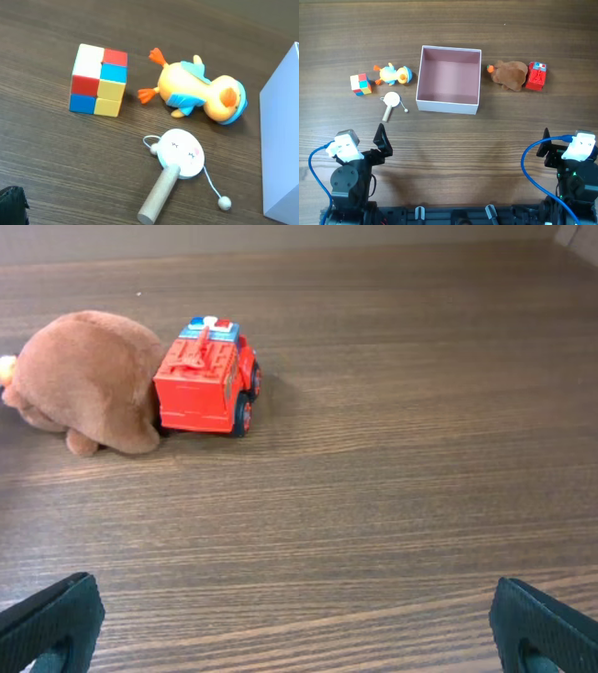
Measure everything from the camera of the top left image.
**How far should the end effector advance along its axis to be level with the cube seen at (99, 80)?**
About 7.1 inches, forward only.

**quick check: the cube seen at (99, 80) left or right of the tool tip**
It's left for the cube seen at (99, 80).

